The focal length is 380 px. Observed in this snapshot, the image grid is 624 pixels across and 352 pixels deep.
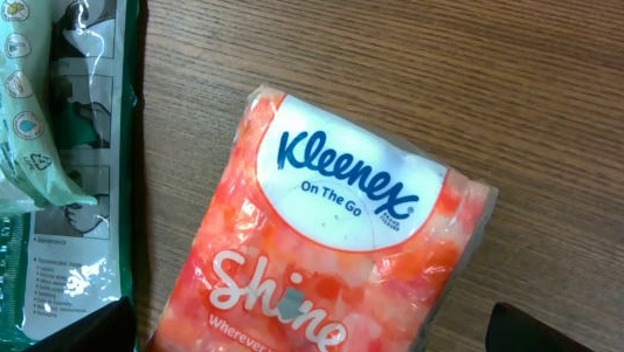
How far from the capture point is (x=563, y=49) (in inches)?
6.57

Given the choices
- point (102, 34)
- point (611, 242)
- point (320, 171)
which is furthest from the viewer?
point (102, 34)

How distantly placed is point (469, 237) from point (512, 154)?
0.384 ft

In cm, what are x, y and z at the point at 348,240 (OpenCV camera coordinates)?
(0.7, 1.3, 7.6)

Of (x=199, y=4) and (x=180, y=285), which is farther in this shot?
(x=199, y=4)

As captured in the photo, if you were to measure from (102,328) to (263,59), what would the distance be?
147 millimetres

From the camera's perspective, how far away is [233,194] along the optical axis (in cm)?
8.1

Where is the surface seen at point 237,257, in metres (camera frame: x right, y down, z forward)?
(-0.016, 0.017, 0.080)

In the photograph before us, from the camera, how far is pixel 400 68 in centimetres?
18.0

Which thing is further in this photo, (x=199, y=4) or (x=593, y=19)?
(x=199, y=4)

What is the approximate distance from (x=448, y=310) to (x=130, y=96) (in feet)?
0.637

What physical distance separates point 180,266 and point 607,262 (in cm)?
20.4

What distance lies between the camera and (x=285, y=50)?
0.627ft

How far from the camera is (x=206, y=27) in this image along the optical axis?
0.199 m

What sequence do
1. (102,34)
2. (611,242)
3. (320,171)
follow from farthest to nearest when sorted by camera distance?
(102,34)
(611,242)
(320,171)

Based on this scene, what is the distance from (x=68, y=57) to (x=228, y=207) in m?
0.175

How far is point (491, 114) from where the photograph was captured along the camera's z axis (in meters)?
0.173

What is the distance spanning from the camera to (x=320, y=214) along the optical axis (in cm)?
7.7

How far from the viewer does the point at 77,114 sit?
0.198 meters

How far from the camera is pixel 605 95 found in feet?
0.537

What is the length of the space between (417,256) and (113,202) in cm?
17.3

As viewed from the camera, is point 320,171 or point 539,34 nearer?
point 320,171

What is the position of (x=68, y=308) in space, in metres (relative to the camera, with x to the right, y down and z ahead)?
(-0.132, 0.072, 0.202)
